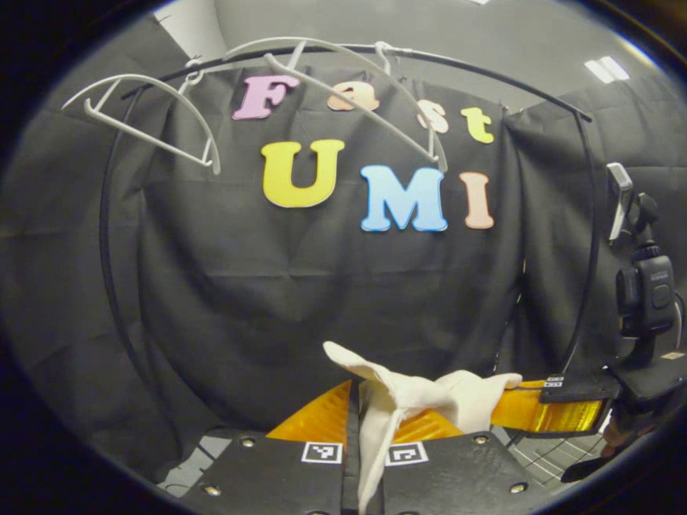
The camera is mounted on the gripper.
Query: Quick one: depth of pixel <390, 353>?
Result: The camera is 36.2 inches from pixel <390, 353>.
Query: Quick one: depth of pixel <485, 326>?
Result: The camera is 40.2 inches from pixel <485, 326>.
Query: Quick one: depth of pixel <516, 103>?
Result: The camera is 52.7 inches from pixel <516, 103>.
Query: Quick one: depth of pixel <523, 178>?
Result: The camera is 36.9 inches from pixel <523, 178>.
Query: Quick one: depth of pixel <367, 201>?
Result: The camera is 35.3 inches from pixel <367, 201>.
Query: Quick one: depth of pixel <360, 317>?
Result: The camera is 35.2 inches from pixel <360, 317>.
